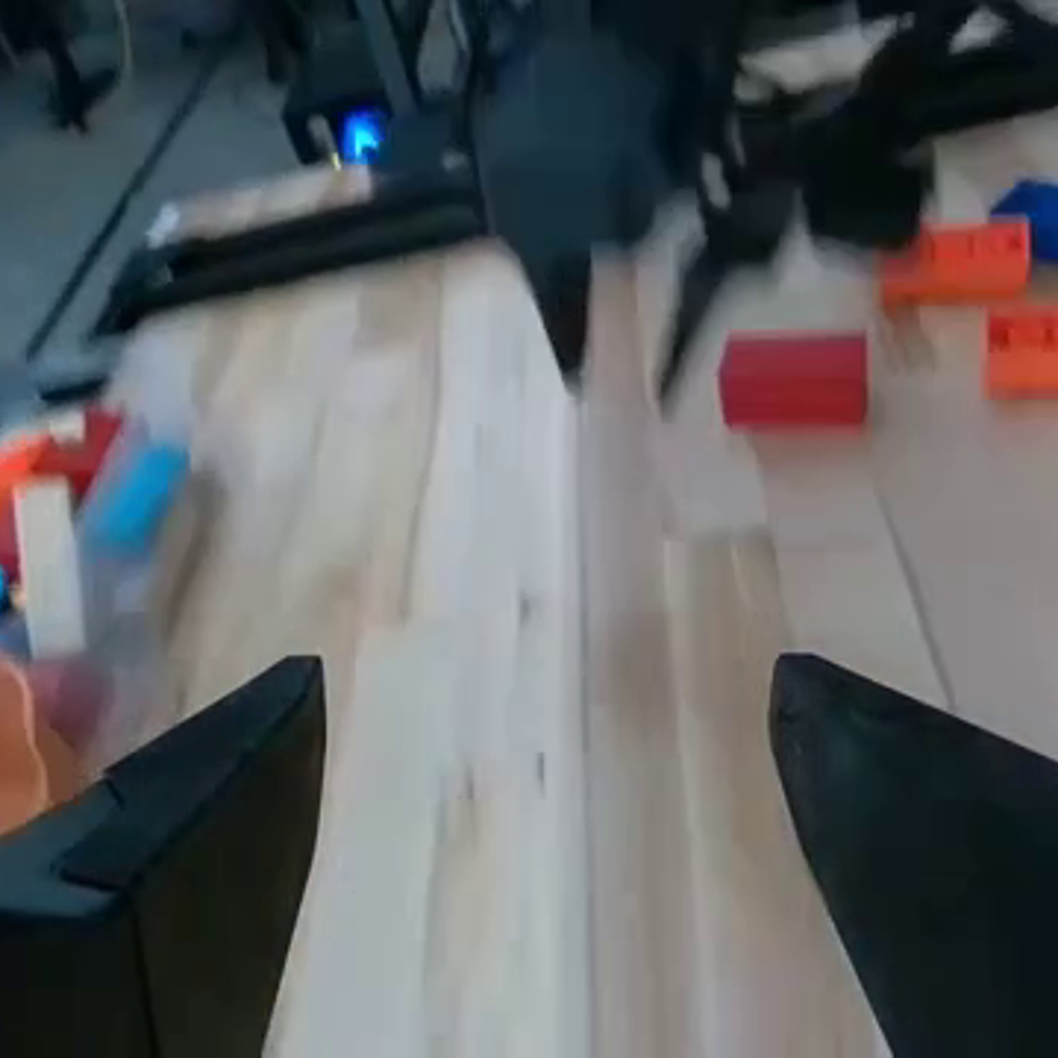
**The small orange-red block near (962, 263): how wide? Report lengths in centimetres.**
about 3.4 centimetres

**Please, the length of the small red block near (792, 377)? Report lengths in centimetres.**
about 6.1 centimetres

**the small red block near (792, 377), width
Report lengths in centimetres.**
about 3.9 centimetres

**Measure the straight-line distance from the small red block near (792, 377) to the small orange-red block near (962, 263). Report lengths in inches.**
about 4.4 inches

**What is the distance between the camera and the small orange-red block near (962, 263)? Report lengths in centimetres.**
about 44.1 centimetres

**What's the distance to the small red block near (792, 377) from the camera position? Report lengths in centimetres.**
about 41.1 centimetres

